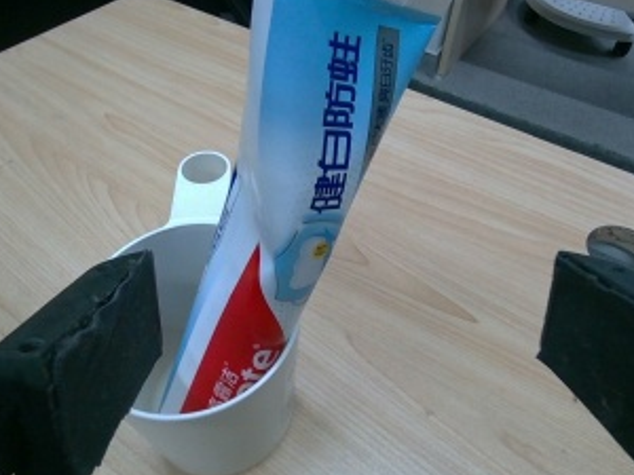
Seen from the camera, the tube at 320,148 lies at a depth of 11.6 cm.
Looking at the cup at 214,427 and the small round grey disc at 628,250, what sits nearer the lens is the cup.
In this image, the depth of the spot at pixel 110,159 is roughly 34.1 cm.
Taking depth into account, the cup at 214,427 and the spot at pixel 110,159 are 25.6 cm apart.
